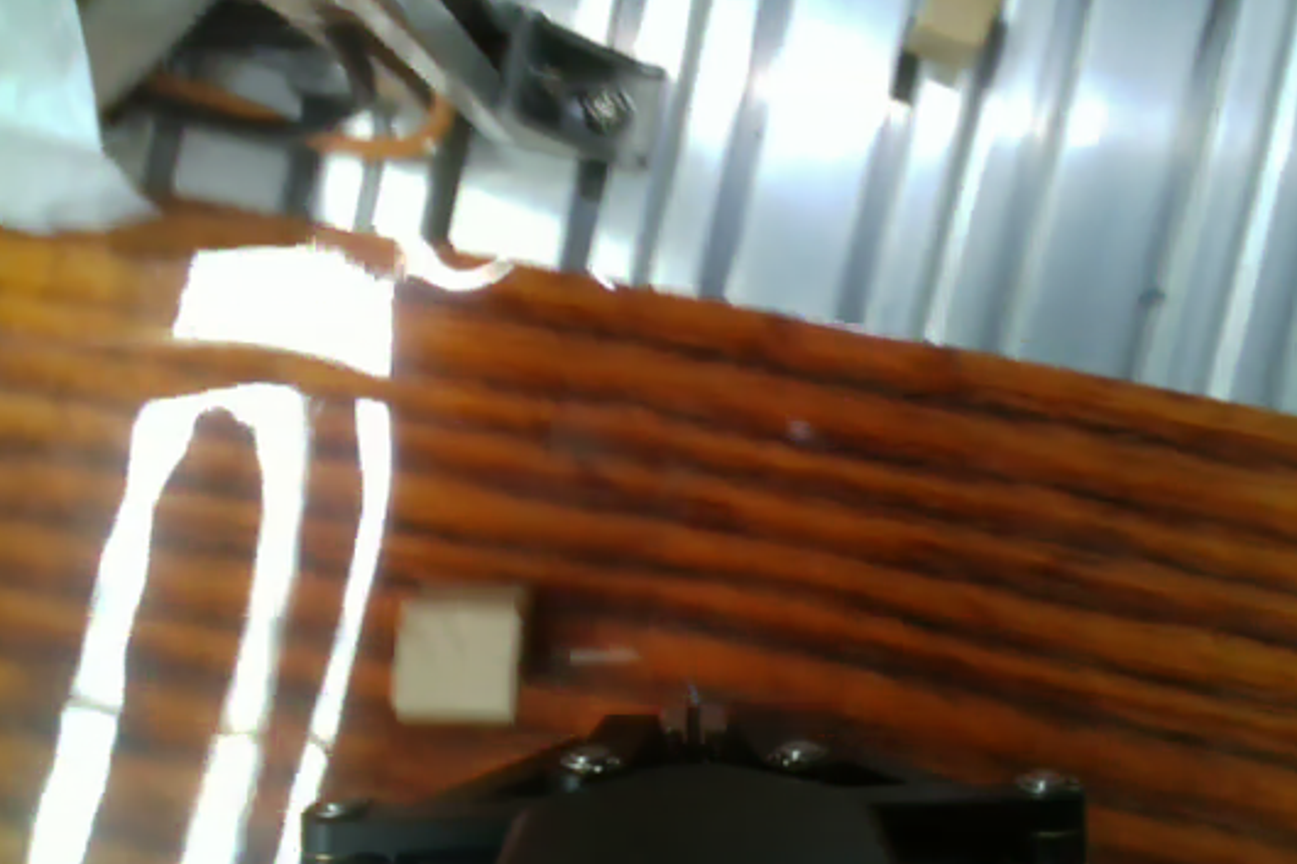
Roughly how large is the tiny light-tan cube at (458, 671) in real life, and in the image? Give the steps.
Actual size ≈ 3.3 cm
Opposite edges: (458, 591), (458, 720)
Apparent size = 720 - 591 = 129 px
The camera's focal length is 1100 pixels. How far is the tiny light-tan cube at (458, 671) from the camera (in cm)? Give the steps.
Depth = focal length * actual size / apparent size = 1100 * 3.3 / 129 = 28.1 cm
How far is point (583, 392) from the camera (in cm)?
31.1
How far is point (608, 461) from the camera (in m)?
0.311
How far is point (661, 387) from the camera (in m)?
0.310
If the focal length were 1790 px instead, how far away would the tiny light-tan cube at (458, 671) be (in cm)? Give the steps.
Depth = focal length * actual size / apparent size = 1790 * 3.3 / 129 = 45.8 cm
